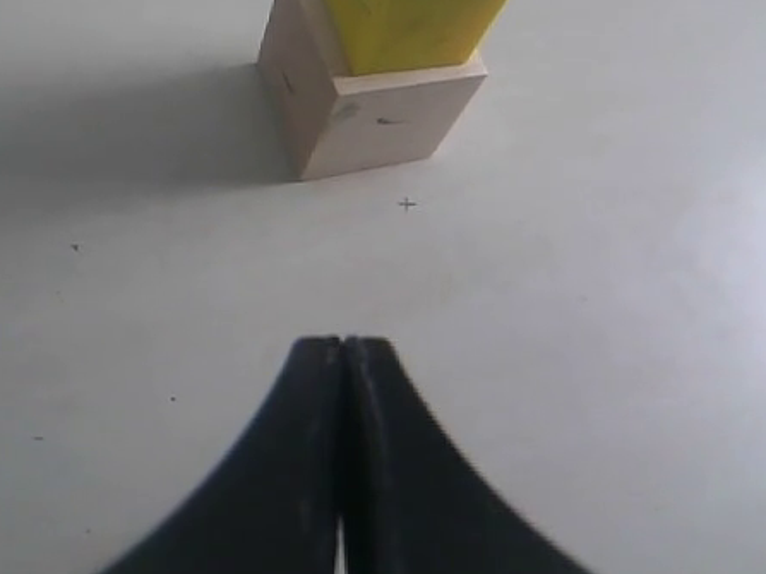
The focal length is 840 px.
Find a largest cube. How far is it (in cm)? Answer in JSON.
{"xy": [347, 120], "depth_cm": 39.3}
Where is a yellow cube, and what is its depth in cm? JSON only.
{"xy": [403, 21], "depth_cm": 35.2}
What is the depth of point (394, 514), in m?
0.07
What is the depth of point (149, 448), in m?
0.35
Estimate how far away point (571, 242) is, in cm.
46.0
